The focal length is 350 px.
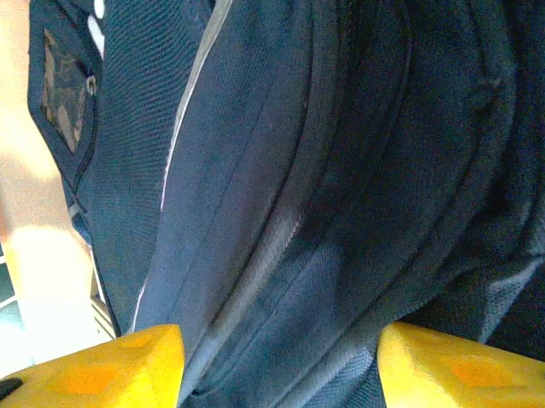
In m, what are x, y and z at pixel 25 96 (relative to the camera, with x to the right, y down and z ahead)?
(-0.396, -0.172, 0.560)

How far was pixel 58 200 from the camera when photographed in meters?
0.615

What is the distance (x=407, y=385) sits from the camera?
0.073 metres

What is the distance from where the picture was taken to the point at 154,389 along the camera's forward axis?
0.239 ft

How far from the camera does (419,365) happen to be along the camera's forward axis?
0.067 m

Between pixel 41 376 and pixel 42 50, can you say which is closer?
pixel 41 376

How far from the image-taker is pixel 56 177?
1.996ft

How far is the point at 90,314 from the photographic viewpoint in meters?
0.685

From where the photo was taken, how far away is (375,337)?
0.097m

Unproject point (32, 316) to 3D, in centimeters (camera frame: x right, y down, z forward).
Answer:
(-42.8, 20.1, 61.5)

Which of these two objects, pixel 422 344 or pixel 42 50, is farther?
pixel 42 50

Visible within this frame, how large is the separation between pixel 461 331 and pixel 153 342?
7.3 cm

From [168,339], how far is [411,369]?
0.054 m

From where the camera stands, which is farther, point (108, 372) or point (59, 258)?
point (59, 258)

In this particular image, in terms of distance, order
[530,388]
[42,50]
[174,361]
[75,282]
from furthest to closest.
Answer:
[75,282] → [42,50] → [174,361] → [530,388]

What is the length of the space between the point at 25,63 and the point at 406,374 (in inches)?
27.05

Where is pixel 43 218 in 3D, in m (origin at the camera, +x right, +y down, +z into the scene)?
(-0.398, 0.026, 0.604)

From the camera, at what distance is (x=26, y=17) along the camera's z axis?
0.546m

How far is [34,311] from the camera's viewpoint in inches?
24.23

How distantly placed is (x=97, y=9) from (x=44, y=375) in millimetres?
220

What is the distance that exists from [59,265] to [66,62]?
1.568ft

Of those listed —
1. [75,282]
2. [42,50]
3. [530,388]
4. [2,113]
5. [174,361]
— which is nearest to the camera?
[530,388]

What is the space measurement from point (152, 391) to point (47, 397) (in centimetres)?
2.0
